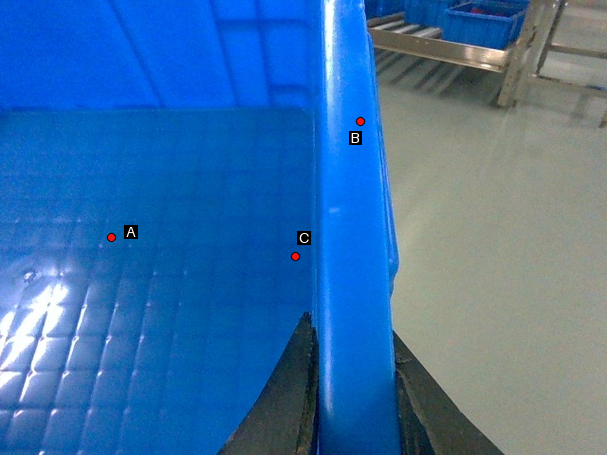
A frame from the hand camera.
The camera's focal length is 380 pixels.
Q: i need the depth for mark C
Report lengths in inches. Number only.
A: 10.3
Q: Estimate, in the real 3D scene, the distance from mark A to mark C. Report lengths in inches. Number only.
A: 5.2
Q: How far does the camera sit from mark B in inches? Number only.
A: 4.2
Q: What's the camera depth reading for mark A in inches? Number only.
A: 10.6
